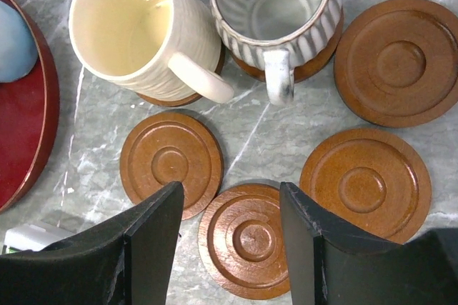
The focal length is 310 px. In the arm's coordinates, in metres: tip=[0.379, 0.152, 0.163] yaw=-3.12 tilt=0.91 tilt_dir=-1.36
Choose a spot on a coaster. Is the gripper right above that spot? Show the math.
Coaster: pixel (364, 176)
Spot straight below the gripper: (276, 171)
Offset right in the picture: about 0.079 m
Offset up in the picture: about -0.003 m
Picture right, in the arm's axes = (cos(yaw), sin(yaw)) = (cos(-3.12), sin(-3.12)) = (-1.000, -0.022)
Picture up, in the arm's axes = (-sin(yaw), cos(yaw)) = (0.022, -1.000)
Move = offset right * picture right + offset up * picture up = 0.079 * (-1.000, -0.022) + (-0.003) * (0.022, -1.000) = (-0.079, 0.001) m
Target = tip + move = (0.379, 0.152) + (-0.079, 0.001) = (0.300, 0.153) m
Distance to move = sqrt((-0.079)^2 + 0.001^2) = 0.079 m
Lined up (within 0.02 m)? 0.079 >= 0.02, so no
